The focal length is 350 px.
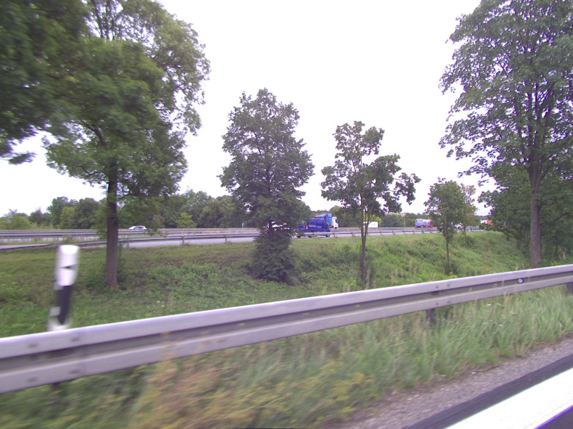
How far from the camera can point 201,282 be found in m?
19.5

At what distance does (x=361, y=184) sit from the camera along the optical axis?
27.0m

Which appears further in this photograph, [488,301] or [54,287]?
[54,287]

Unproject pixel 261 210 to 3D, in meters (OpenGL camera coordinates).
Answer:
(-1.46, 0.24, -20.76)

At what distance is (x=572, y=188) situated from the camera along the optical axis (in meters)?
15.2

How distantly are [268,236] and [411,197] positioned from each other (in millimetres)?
11744

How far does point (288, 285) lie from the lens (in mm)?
22707

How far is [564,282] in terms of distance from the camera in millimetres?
6613

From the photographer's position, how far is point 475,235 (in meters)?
71.2

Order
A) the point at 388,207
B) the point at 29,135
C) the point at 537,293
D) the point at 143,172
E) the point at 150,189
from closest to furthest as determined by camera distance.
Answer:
the point at 537,293 → the point at 29,135 → the point at 143,172 → the point at 150,189 → the point at 388,207

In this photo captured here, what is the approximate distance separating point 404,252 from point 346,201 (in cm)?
1669

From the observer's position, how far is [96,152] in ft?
46.7

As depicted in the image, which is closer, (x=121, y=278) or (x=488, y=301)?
(x=488, y=301)

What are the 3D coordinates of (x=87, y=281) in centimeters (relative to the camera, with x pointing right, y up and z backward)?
(-897, -293, -1554)

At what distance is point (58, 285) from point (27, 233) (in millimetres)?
14426

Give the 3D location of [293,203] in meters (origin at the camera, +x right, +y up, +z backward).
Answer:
(0.39, 0.66, -22.00)

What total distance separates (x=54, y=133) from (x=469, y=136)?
18.8 m

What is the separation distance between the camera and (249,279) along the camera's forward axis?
22.0m

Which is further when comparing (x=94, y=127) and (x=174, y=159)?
(x=174, y=159)

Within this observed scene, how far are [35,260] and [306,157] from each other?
53.0 feet

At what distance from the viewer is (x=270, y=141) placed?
23154 millimetres

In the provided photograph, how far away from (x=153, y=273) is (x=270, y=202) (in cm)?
794

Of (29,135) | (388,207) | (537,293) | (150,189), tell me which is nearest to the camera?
(537,293)
